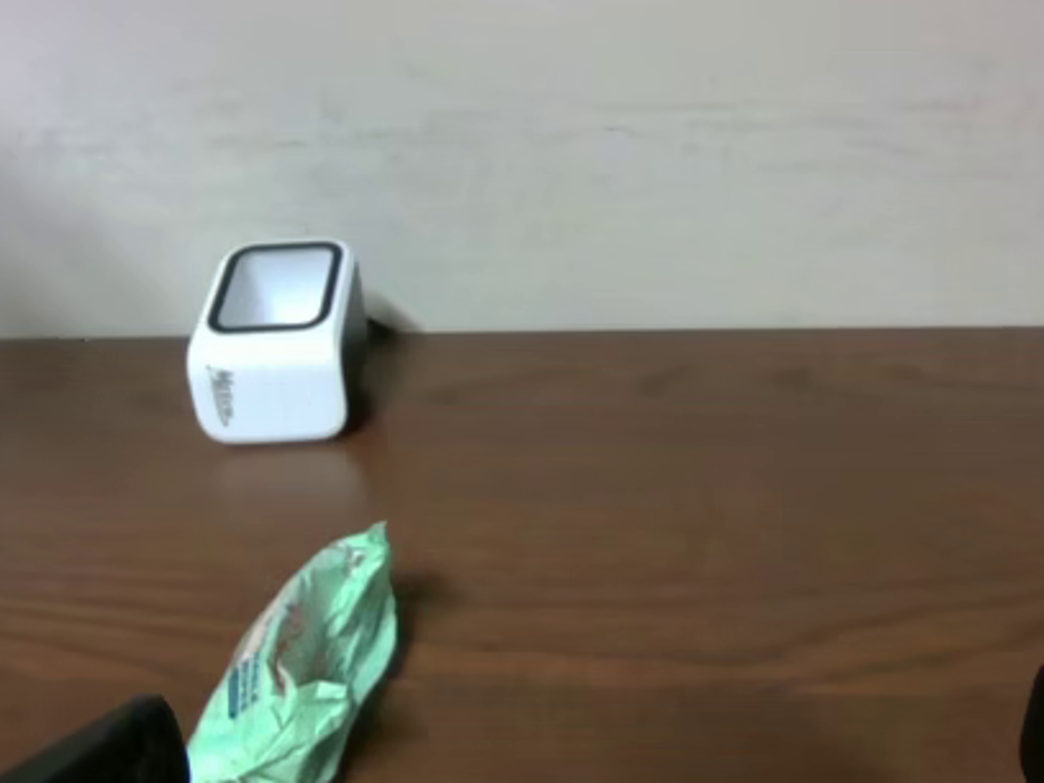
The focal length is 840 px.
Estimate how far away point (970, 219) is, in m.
0.548
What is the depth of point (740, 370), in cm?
54.2
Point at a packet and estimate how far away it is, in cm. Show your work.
Pixel: (316, 648)
Edges: (237, 648), (357, 706)
Size in pixels = √((357 − 237)² + (706 − 648)²) = 133 px
Physical size ≈ 4.7 cm
Depth = focal length × physical size / size in pixels = 840 × 4.7 / 133 = 29.7 cm
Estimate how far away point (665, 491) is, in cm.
43.0
